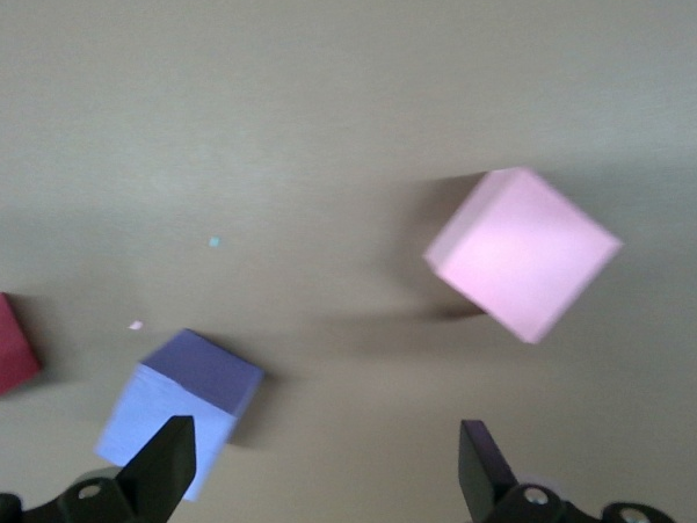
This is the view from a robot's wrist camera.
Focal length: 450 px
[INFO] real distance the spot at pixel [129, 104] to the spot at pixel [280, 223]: 11.3 cm
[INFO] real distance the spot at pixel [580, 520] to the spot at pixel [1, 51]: 35.9 cm
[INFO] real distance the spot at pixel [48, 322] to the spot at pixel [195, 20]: 21.4 cm
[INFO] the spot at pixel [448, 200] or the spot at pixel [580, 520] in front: the spot at pixel [580, 520]
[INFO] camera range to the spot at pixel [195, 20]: 26.0 cm
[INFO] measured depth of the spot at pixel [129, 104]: 27.1 cm
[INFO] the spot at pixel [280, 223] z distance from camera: 27.7 cm
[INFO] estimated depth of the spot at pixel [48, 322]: 29.8 cm
